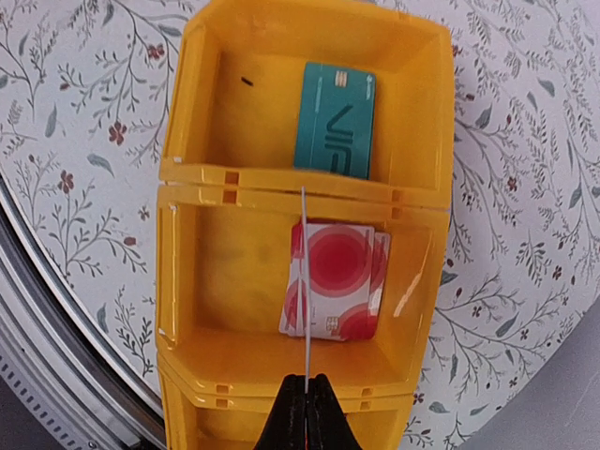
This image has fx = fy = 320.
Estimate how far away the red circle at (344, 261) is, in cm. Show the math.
Actual span ≈ 4.5 cm
Edge pixels: (310, 261), (371, 261)
Span in the image = 371 - 310 = 61 px
Depth = focal length × actual span / span in the image = 320 × 4.5 / 61 = 23.6 cm
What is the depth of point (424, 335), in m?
0.177
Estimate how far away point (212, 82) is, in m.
0.211
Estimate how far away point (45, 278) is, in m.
0.220
